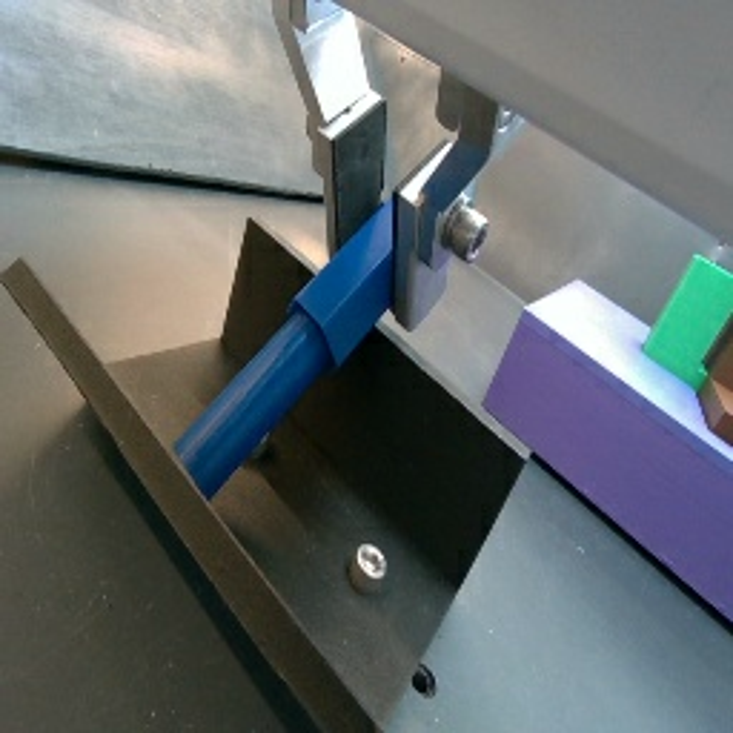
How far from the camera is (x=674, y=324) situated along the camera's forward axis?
28.9cm

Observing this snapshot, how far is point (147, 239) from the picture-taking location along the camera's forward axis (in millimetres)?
241

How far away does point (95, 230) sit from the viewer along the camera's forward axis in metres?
0.224

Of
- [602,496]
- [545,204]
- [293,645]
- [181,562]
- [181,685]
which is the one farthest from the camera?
[545,204]

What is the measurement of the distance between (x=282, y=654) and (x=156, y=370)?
0.108m

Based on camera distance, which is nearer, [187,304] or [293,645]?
[293,645]

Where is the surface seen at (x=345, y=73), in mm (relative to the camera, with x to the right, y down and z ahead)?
(-4, -64, 129)

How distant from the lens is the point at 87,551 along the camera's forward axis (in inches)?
4.35

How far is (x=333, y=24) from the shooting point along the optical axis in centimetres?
12.2

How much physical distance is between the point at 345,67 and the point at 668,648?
0.684 ft

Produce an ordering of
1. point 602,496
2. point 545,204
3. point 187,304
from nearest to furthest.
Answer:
point 187,304, point 602,496, point 545,204

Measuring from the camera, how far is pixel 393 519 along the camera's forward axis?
0.498 ft

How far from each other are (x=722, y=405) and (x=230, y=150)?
0.347 metres

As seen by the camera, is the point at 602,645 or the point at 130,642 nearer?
the point at 130,642

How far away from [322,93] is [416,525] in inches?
4.10

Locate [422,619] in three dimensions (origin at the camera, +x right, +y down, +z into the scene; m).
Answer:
(0.019, 0.055, 0.130)

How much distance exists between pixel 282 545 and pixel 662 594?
0.626ft

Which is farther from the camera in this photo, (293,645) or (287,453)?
(287,453)

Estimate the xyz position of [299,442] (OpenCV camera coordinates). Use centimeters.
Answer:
(-2.2, 2.1, 16.3)

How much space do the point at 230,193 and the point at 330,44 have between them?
25.1cm

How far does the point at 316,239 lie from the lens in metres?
0.365

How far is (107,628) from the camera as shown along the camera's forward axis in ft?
0.329

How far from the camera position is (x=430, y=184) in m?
0.112
